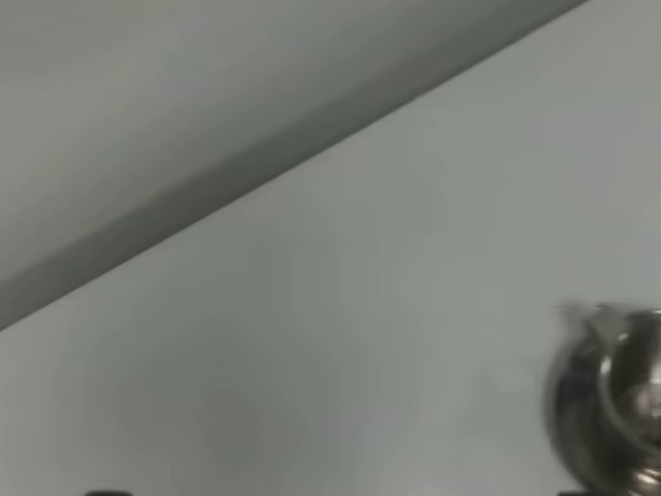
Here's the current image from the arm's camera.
Input: What depth would a depth sensor at the camera report for the point at (479, 382) (m)?
Output: 0.411
Input: The point at (65, 153) is less than 0.6 m from camera, true? (Y/N)
Output: Y
Input: Give an estimate of the distance between the point at (539, 405) and the point at (65, 153). I need it in m.
Output: 0.242
Input: How far away does the point at (145, 257) sit from the point where this was shot (m)?
Output: 0.454
